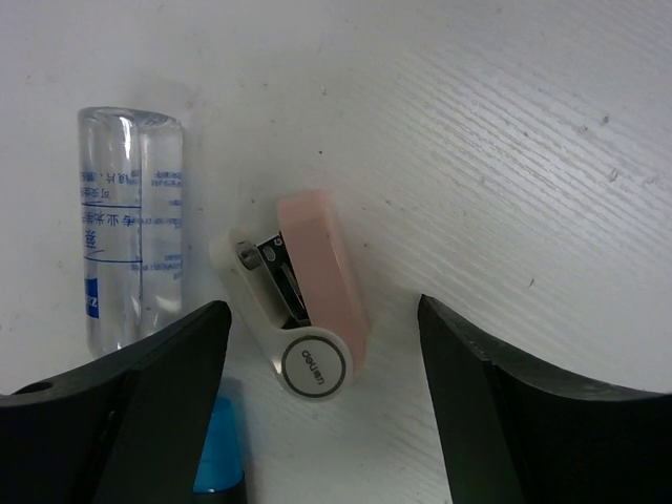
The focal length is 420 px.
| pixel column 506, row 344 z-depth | 0.098 m |
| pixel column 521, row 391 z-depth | 0.069 m |
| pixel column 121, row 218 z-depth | 0.131 m |
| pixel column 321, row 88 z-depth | 0.146 m |
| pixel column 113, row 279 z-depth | 0.134 m |
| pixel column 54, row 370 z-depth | 0.176 m |
